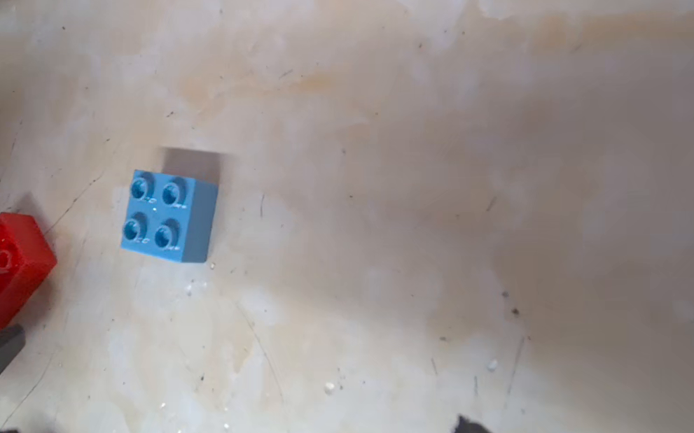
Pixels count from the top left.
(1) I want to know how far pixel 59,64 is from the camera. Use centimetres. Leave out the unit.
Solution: 22.8
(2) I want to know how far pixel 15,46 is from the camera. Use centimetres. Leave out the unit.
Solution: 23.8
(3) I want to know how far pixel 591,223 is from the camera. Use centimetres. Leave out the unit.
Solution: 16.8
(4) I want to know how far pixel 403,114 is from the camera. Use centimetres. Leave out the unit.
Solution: 18.4
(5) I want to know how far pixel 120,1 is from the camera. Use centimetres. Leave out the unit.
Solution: 22.2
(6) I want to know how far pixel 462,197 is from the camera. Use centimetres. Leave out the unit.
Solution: 17.7
